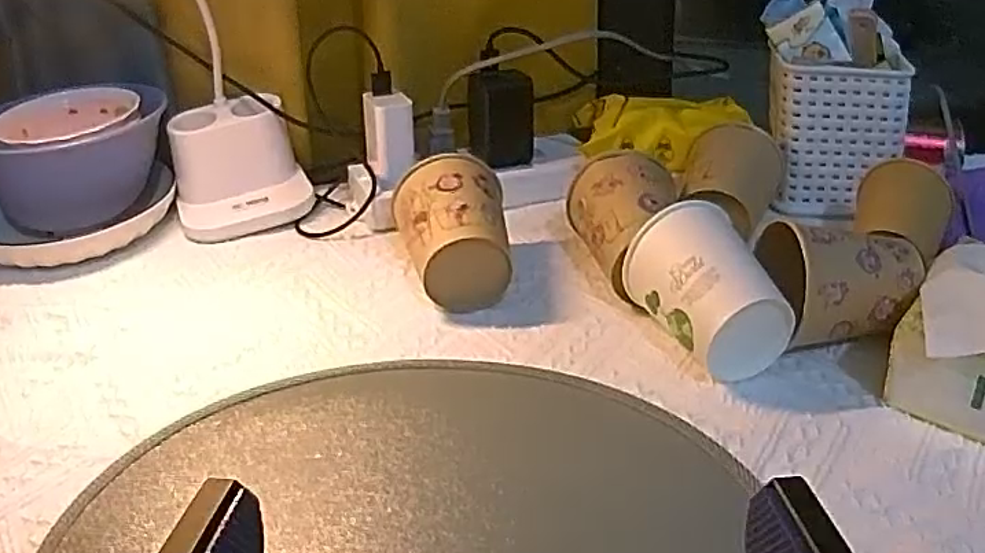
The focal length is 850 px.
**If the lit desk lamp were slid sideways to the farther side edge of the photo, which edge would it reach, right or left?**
right

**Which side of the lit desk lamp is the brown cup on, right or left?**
right

